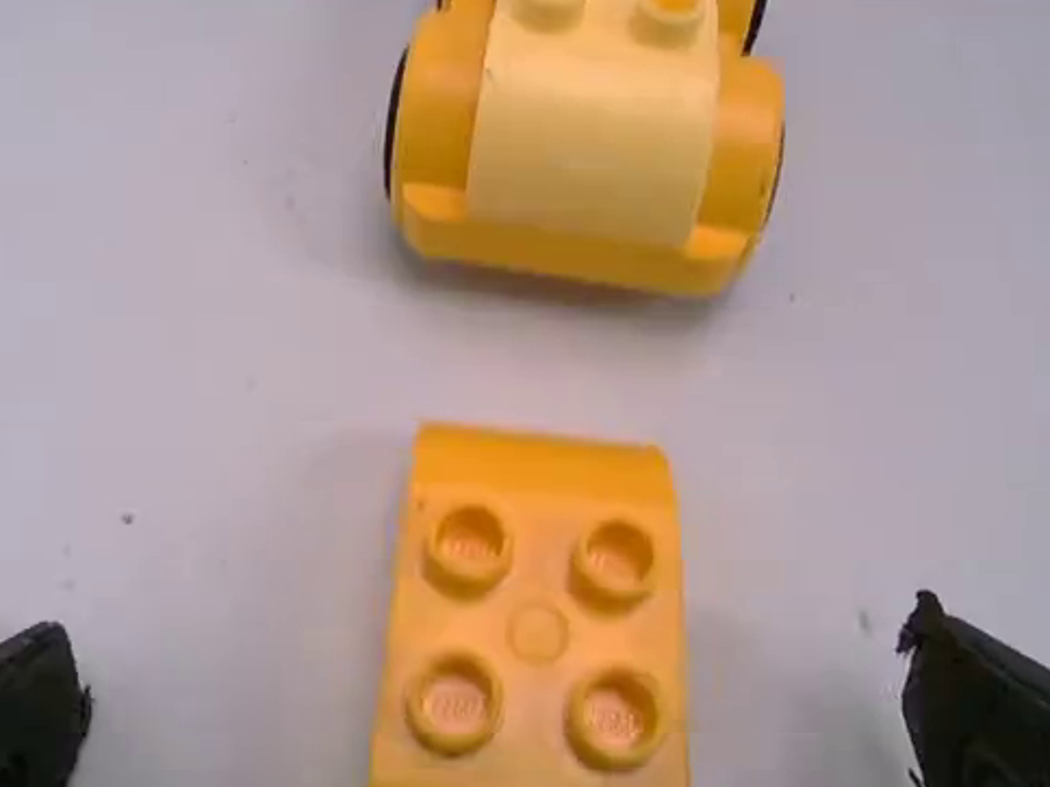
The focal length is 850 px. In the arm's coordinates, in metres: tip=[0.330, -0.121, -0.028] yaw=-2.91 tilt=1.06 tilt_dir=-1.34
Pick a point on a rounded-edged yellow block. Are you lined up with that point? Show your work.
Rounded-edged yellow block: at (536, 755)
Where the gripper would land if it went straight down: (495, 666)
Error right in the picture ≈ 0.005 m
Error up in the picture ≈ -0.010 m
Picture right, in the arm's axes = (cos(yaw), sin(yaw)) = (cos(-2.91), sin(-2.91)) = (-0.973, -0.230)
Picture up, in the arm's axes = (-sin(yaw), cos(yaw)) = (0.230, -0.973)
Move = error right * picture right + error up * picture up = 0.005 * (-0.973, -0.230) + (-0.010) * (0.230, -0.973) = (-0.007, 0.009) m
Goal = tip + move = (0.330, -0.121) + (-0.007, 0.009) = (0.323, -0.112) m
Distance to move = sqrt((-0.007)^2 + 0.009^2) = 0.011 m
Lined up (within 0.02 m)? 0.011 < 0.02, so yes
